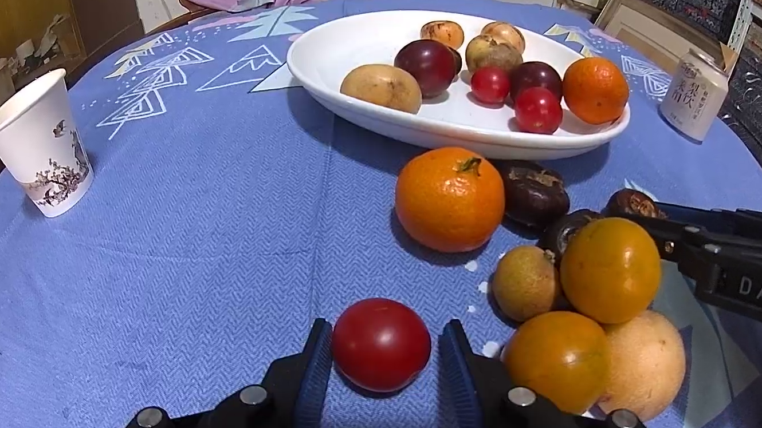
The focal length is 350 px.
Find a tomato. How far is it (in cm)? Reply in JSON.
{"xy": [381, 353], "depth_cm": 10.0}
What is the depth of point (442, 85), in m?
0.209
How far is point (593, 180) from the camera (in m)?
0.194
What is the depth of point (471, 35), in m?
0.304
